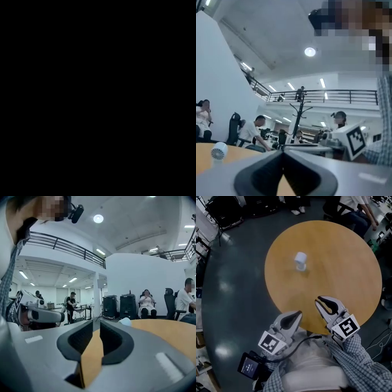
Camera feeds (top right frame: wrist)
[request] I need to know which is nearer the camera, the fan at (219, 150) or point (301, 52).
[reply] The fan at (219, 150)
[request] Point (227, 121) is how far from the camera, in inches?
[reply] 79.9 in
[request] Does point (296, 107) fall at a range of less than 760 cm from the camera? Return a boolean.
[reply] True
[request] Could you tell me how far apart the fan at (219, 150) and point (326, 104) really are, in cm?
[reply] 362.8 cm
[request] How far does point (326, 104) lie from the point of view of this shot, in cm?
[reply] 344.8 cm
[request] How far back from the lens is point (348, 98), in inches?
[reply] 142.8 in
